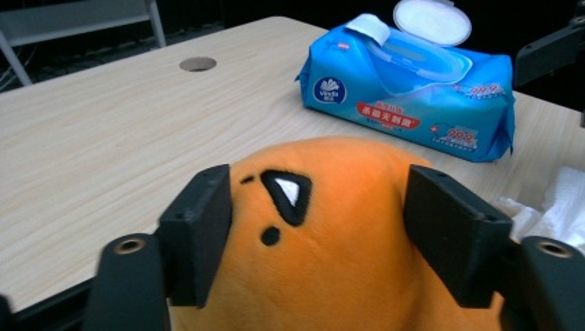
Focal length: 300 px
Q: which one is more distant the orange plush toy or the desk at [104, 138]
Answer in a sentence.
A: The desk sits farther back.
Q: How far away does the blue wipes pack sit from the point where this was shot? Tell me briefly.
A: Close to 26.6cm.
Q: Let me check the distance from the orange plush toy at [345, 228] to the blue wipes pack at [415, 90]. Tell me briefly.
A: Close to 22.2cm.
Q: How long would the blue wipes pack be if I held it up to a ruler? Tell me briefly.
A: Maybe 19.3cm.
